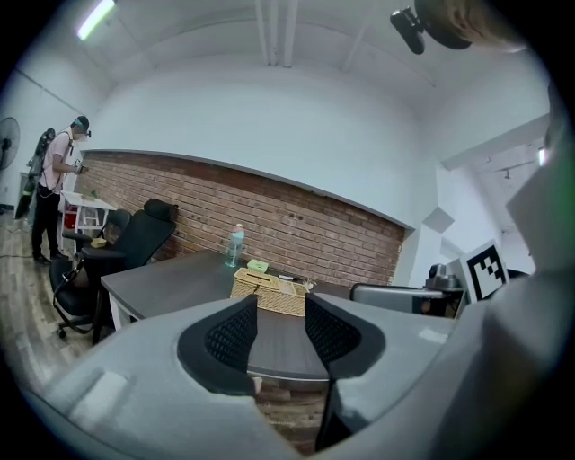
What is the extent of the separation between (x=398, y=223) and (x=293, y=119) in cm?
128.7

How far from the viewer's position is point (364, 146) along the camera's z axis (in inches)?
38.00

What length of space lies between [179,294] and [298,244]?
84.1 cm

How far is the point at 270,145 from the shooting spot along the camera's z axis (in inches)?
36.35

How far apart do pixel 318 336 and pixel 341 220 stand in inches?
43.29

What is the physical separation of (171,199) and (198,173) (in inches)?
13.81

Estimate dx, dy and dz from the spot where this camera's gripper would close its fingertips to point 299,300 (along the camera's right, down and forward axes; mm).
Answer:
(46, 229, 381)

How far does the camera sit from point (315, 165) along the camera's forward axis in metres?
0.939

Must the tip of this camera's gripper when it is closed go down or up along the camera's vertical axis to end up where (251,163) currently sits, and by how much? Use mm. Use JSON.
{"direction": "up", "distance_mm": 532}

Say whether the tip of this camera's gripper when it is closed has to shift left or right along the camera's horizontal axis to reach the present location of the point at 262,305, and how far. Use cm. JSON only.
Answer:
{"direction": "left", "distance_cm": 9.7}

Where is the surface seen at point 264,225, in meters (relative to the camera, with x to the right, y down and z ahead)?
(-0.167, -0.027, 1.048)

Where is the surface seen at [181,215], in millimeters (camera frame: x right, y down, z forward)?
(-913, -117, 1006)

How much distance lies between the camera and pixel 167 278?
418mm

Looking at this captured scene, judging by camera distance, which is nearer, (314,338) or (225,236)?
(314,338)

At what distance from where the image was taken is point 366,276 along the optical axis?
1089 millimetres

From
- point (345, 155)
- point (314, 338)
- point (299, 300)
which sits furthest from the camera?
point (345, 155)

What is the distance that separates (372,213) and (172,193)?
183.6 cm

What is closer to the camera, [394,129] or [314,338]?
[314,338]

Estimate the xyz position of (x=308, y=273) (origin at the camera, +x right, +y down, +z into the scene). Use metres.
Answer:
(0.184, 0.366, 1.058)

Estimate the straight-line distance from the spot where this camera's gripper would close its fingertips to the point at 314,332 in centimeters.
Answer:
4.0

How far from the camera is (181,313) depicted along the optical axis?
0.064 meters

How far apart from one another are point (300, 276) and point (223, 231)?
718mm

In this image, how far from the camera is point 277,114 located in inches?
36.54

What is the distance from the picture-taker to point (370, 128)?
973 millimetres

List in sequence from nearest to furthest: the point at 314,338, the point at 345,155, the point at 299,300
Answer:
the point at 314,338, the point at 299,300, the point at 345,155

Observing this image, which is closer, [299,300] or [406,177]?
[299,300]

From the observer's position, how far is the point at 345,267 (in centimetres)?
107.8
